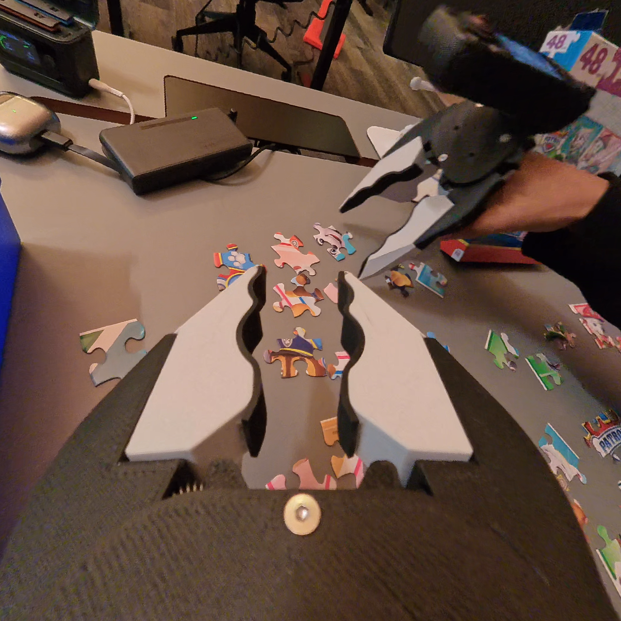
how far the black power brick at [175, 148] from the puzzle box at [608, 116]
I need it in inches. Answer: 16.5in
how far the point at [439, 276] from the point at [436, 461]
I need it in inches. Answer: 13.2in
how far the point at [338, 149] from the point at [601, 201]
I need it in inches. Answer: 11.8in
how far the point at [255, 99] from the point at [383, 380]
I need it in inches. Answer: 18.3in
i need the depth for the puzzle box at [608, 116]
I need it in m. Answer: 0.299m
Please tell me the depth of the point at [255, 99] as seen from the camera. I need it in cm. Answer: 41.6cm
